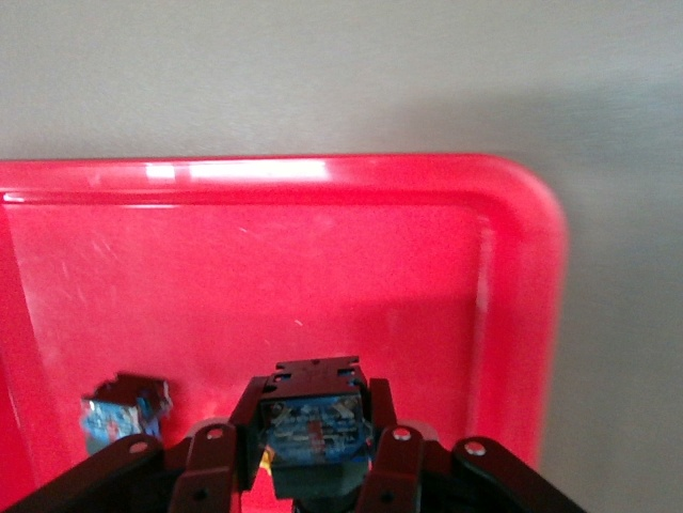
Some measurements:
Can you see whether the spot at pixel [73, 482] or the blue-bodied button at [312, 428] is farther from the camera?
the blue-bodied button at [312, 428]
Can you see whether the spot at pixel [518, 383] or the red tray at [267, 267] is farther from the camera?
the red tray at [267, 267]
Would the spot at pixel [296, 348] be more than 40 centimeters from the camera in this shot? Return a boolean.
false
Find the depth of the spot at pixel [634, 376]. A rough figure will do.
20 centimeters
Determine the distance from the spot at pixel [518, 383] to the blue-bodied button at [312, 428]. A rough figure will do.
10 centimeters
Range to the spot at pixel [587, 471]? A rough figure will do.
22 centimeters
